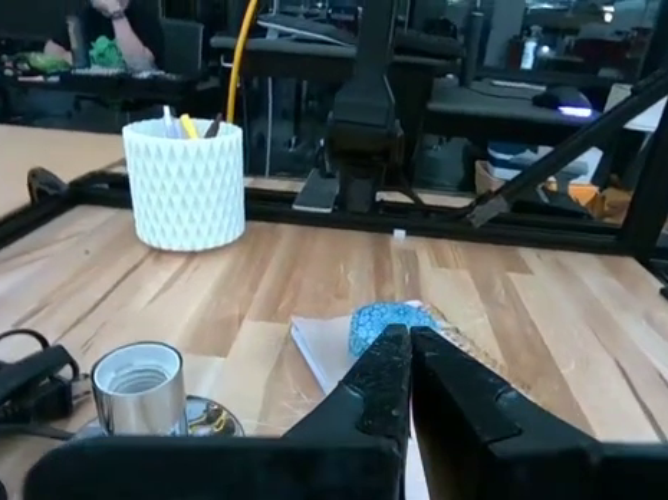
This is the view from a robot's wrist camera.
* **proximity winner the shiny round socket vs the white patterned cup:** The shiny round socket
* **distance from the shiny round socket located at column 137, row 374 to the white patterned cup located at column 184, row 171:** 28.4 cm
* **true width of the white patterned cup:** 11.3 cm
